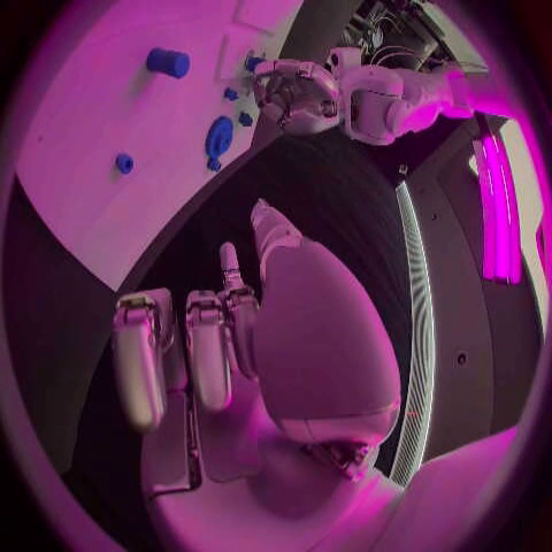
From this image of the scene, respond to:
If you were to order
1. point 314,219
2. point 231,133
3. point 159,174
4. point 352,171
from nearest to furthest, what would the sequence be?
point 159,174, point 231,133, point 314,219, point 352,171

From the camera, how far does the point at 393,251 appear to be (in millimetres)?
1243

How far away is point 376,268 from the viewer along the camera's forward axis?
1.049 metres

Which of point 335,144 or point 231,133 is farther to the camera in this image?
point 335,144

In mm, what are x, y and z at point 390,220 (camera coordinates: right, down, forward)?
(1331, -499, 1392)

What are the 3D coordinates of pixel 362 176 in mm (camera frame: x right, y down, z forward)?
(991, -868, 1384)

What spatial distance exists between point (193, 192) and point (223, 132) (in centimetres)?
10.3

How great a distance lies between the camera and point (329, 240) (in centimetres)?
92.1

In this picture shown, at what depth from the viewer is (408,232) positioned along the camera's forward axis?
4.702 ft

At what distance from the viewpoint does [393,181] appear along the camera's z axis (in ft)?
6.230

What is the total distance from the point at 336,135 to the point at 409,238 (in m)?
1.334

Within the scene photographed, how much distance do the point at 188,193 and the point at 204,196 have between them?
7.2 cm

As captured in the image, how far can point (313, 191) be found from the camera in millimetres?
978

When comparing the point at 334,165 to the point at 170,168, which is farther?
the point at 334,165

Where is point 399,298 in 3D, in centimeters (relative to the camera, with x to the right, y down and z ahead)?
(114.2, 16.5, 109.7)

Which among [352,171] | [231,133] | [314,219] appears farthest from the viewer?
[352,171]

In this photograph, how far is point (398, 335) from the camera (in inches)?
38.95

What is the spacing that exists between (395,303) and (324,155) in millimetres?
1200

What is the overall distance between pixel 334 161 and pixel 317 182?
423 millimetres

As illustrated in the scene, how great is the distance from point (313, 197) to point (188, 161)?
0.920 m

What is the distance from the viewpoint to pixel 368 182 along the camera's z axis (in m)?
1.403

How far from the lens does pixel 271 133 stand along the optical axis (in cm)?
44.2

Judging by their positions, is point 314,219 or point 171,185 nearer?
point 171,185
